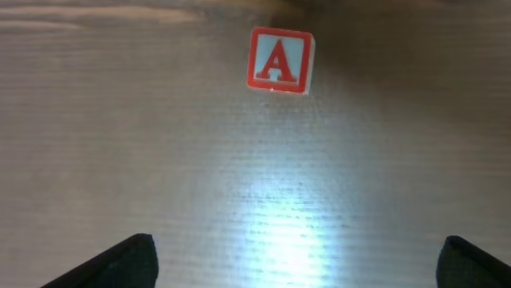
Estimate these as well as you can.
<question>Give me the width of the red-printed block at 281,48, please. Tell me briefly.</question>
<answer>The width of the red-printed block at 281,48 is 31 mm.</answer>
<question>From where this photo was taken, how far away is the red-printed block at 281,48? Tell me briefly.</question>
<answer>From the lens, the red-printed block at 281,48 is about 163 mm away.</answer>
